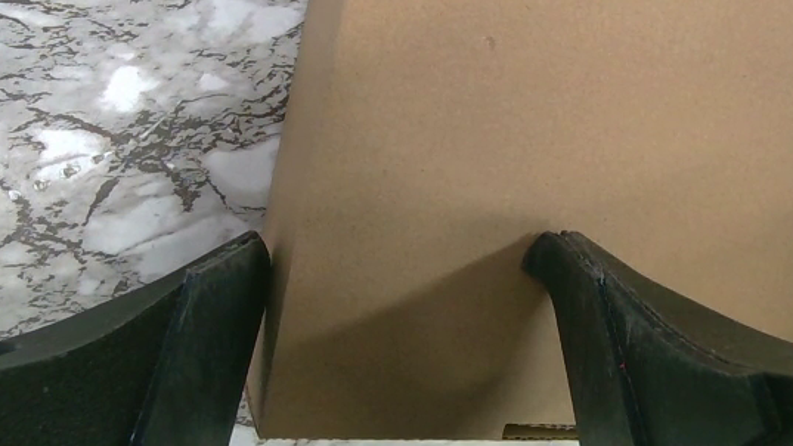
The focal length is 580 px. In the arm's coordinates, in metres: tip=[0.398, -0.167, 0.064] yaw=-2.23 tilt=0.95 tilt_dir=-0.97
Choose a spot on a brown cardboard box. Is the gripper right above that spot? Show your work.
Brown cardboard box: at (586, 18)
Where the gripper would land: (408, 244)
Error right in the image ≈ 0.044 m
Error up in the image ≈ 0.058 m
Image right, in the arm's axes = (cos(yaw), sin(yaw)) = (cos(-2.23), sin(-2.23)) = (-0.612, -0.790)
Image up, in the arm's axes = (-sin(yaw), cos(yaw)) = (0.790, -0.612)
Move = error right × image right + error up × image up = 0.044 × (-0.612, -0.790) + 0.058 × (0.790, -0.612) = (0.019, -0.070) m
New position = tip + move = (0.398, -0.167) + (0.019, -0.070) = (0.417, -0.237) m
Length of the move = √(0.019² + (-0.070)²) = 0.073 m
Lined up (within 0.02 m)? 0.073 ≥ 0.02, so no
